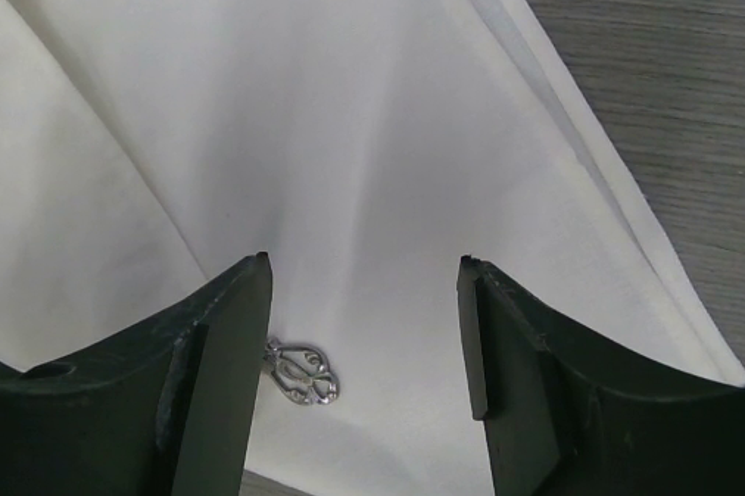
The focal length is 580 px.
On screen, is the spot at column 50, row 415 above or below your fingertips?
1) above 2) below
2) below
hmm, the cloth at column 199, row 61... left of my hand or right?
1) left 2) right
1) left
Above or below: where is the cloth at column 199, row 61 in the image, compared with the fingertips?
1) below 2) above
2) above
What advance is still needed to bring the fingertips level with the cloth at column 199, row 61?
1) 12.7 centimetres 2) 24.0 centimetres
1) 12.7 centimetres
